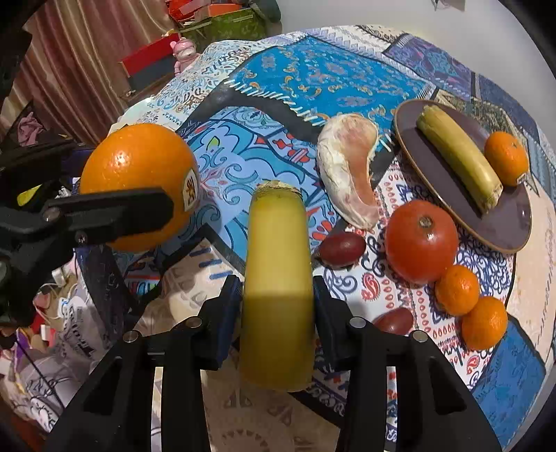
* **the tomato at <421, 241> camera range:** 91mm
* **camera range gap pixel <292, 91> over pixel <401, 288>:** 95mm
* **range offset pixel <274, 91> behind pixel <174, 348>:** 151mm
